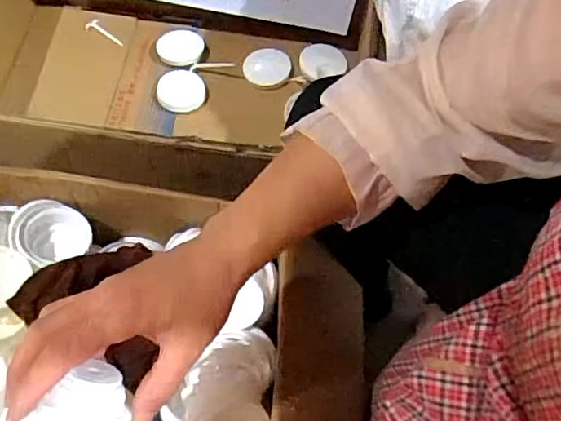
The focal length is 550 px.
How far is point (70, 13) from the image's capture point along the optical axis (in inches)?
43.19

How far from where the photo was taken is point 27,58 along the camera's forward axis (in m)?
1.106

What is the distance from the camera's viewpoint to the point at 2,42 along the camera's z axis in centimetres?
106.5

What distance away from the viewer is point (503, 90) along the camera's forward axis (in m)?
0.347

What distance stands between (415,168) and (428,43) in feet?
0.288

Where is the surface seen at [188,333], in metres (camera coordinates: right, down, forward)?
(-0.055, 0.073, 0.328)

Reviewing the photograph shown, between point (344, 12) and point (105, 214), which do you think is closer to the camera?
point (105, 214)

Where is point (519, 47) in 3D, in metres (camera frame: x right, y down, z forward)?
(0.136, -0.093, 0.324)

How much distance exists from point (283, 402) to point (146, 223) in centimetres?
29.2

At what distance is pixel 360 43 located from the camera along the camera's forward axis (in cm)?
107.6

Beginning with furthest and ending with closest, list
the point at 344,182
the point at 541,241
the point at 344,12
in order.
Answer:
the point at 344,12 → the point at 344,182 → the point at 541,241

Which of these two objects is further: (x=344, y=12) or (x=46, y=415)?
(x=344, y=12)

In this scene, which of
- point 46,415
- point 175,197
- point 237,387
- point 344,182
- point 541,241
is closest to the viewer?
point 46,415

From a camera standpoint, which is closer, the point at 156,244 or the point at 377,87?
the point at 377,87

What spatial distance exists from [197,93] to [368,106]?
70.6 cm

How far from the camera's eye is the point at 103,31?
1.139m

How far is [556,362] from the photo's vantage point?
31.4cm

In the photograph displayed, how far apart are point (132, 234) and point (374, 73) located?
41.9cm

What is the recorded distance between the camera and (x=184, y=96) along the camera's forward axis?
104.2 cm

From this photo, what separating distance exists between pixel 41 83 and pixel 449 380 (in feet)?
3.402

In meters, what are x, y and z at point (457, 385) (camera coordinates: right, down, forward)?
(0.134, 0.133, 0.430)

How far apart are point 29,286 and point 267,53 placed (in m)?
0.695

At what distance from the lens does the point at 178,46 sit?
108.5cm
